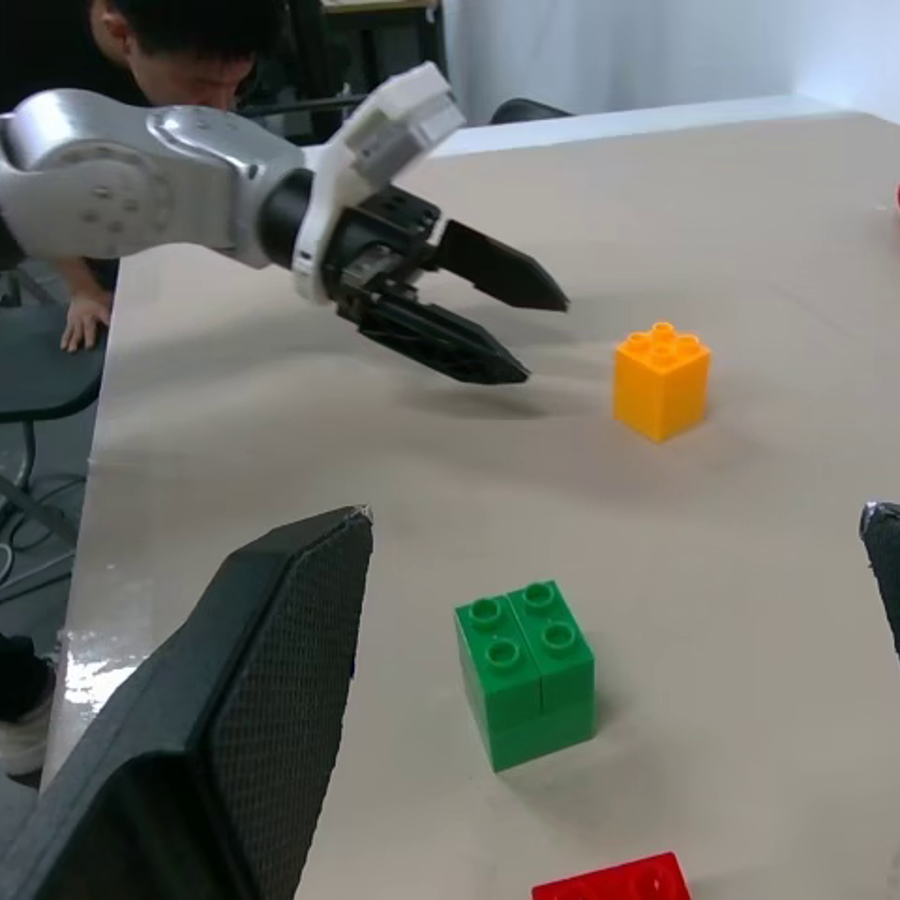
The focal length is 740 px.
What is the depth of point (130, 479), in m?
0.312
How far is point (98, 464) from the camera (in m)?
0.322
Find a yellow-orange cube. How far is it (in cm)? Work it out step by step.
Pixel: (662, 366)
Endpoints: (662, 323), (662, 439)
Size in pixels = 439 - 323 = 116 px
Actual size ≈ 5.1 cm
Depth = focal length * actual size / size in pixels = 740 * 5.1 / 116 = 32.5 cm
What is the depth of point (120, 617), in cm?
25.0
